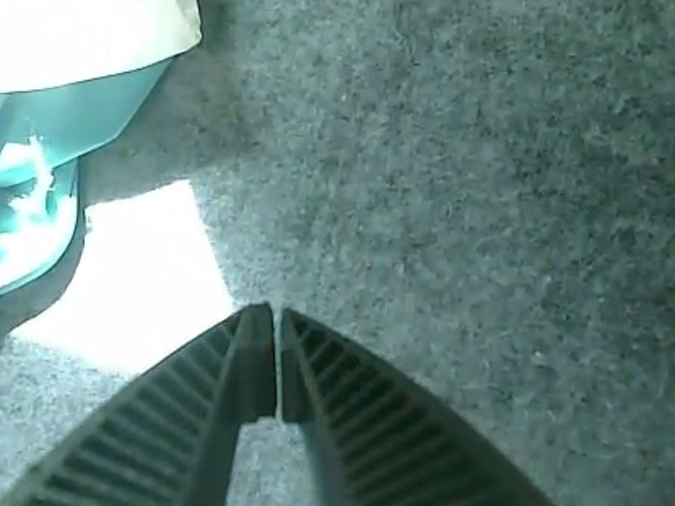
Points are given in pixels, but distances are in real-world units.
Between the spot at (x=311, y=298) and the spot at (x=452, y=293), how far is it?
5 cm.
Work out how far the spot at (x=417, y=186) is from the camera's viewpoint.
28 cm.
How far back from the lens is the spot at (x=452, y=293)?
28 cm.
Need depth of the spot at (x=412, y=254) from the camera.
28 cm.
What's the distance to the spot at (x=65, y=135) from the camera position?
26 cm.
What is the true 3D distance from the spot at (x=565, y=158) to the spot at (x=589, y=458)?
11 cm.
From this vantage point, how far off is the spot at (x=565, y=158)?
28 cm.
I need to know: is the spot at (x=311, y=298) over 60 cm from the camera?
No.
